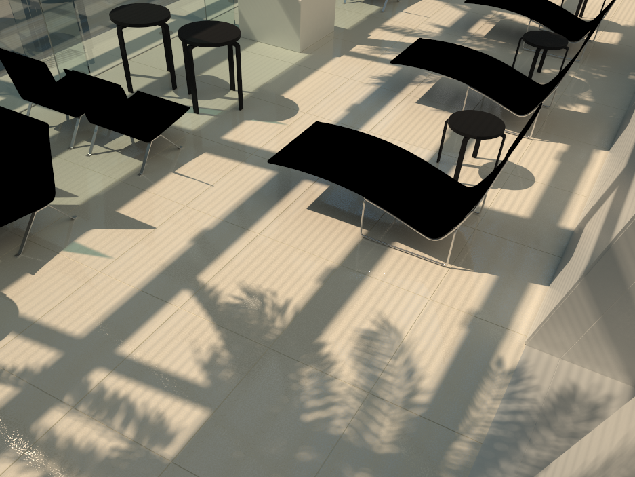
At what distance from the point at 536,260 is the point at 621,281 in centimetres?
146

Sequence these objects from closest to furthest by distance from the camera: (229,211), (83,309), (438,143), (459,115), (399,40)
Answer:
(83,309)
(229,211)
(459,115)
(438,143)
(399,40)

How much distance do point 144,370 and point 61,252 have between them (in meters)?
1.61

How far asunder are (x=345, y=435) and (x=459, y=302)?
164 centimetres

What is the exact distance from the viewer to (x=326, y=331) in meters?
4.44

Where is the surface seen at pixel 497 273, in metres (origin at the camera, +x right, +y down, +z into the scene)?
(1.54, 0.30, 5.09)

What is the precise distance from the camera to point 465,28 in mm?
9800

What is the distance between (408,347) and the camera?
434 cm

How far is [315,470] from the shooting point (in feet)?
11.4

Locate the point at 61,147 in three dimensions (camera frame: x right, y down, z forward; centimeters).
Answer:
(-268, -92, 645)

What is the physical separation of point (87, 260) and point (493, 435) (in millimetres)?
3518

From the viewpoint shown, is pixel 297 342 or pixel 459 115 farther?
pixel 459 115

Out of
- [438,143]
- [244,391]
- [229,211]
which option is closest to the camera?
[244,391]

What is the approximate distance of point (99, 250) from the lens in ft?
16.8

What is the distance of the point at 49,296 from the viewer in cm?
463

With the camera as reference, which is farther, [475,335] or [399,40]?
[399,40]

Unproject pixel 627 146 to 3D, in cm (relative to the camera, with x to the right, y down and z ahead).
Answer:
(282, -81, 564)

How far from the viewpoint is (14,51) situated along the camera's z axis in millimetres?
6790

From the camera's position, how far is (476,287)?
16.2 feet

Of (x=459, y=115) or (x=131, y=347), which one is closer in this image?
(x=131, y=347)

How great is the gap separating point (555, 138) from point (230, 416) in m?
5.18

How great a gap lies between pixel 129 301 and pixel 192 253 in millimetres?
746

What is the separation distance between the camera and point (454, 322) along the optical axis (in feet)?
15.0
